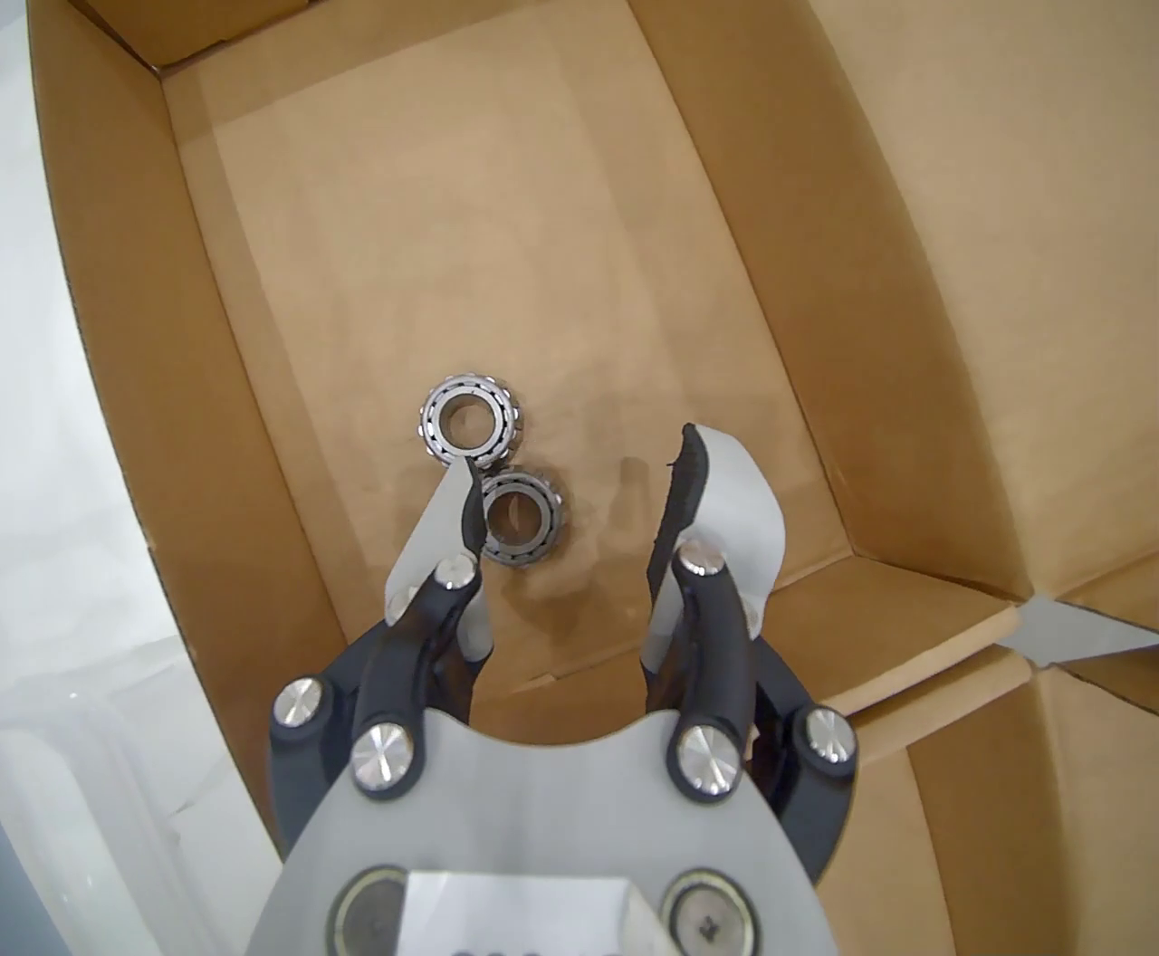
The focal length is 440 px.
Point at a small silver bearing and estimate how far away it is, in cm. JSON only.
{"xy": [456, 393], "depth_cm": 15.5}
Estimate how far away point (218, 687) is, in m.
0.107
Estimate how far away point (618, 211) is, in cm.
16.5
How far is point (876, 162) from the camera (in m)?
0.103
